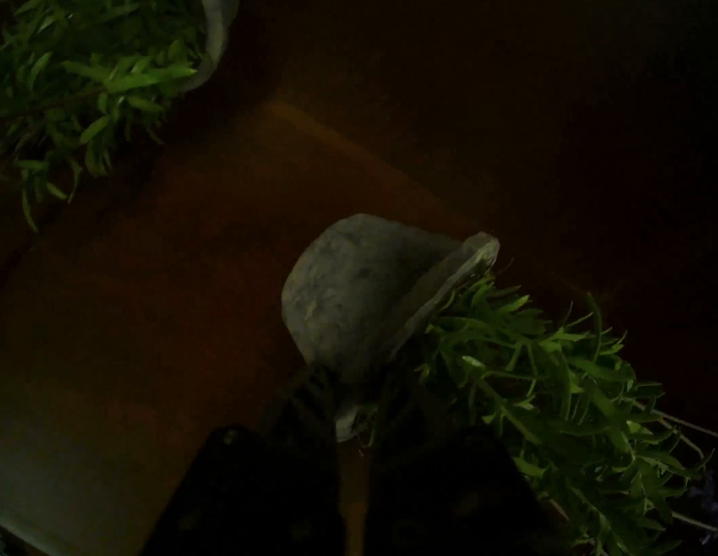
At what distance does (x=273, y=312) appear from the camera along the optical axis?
168mm

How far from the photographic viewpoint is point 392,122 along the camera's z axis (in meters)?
0.236

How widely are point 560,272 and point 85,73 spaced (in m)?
0.372

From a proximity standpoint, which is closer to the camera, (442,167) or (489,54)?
(489,54)

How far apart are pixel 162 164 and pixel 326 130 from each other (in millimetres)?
124

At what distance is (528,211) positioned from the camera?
26.6 centimetres

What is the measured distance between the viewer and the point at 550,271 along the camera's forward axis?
0.309 metres

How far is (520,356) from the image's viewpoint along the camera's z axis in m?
0.108

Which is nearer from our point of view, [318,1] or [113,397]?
[113,397]

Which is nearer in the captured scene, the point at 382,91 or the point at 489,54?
the point at 489,54

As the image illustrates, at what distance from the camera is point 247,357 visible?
0.152 m

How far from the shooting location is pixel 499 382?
0.101 meters

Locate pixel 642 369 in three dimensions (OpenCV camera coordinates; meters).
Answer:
(0.256, 0.082, 0.262)

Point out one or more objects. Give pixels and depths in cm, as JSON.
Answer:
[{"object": "fake decorative plant", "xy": [395, 305], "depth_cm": 10.6}]

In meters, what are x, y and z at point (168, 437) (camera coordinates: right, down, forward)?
(-0.078, 0.065, 0.124)

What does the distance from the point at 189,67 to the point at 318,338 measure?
140 mm

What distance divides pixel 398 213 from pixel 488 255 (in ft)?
0.432

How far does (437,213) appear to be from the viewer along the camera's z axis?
0.265 m
